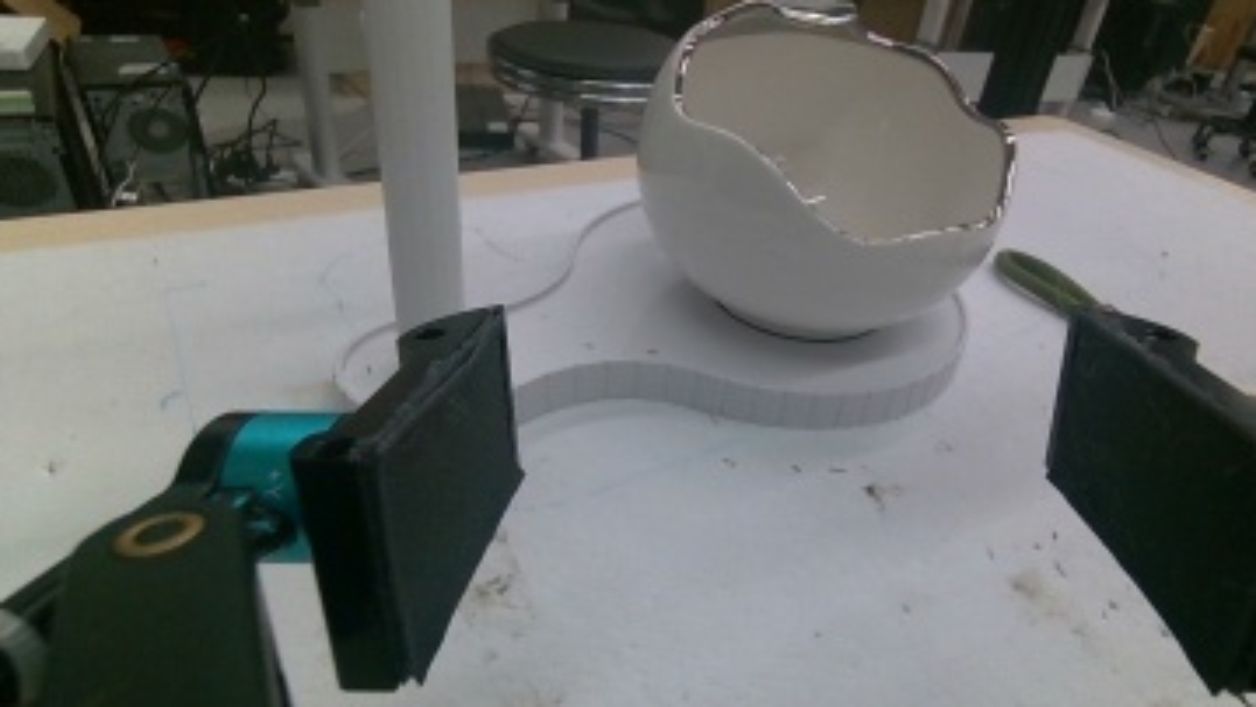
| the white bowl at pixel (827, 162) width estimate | 12.4 cm |
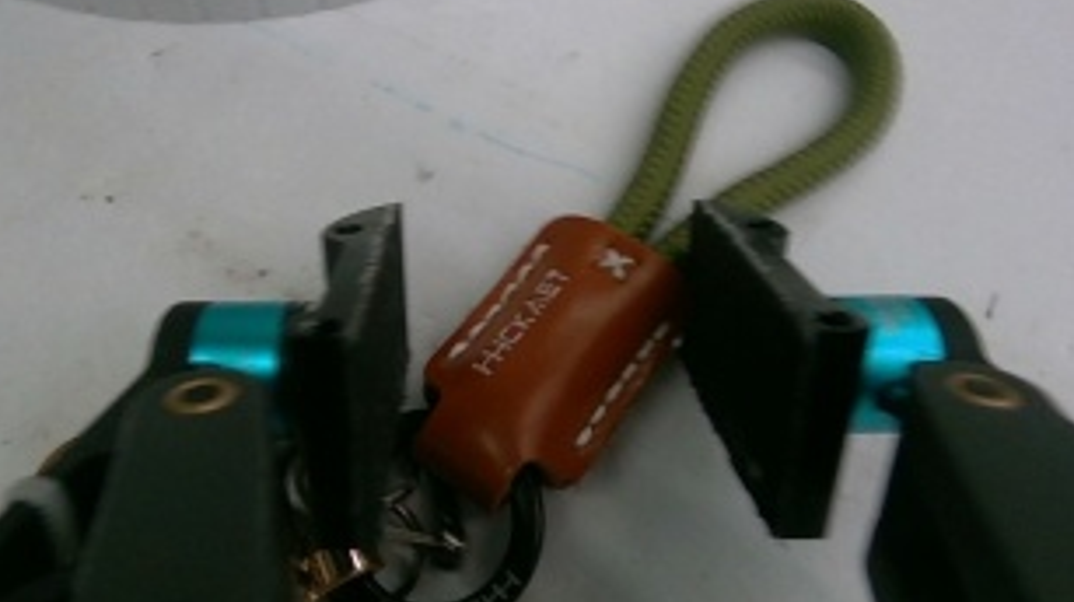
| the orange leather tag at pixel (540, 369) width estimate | 2.3 cm |
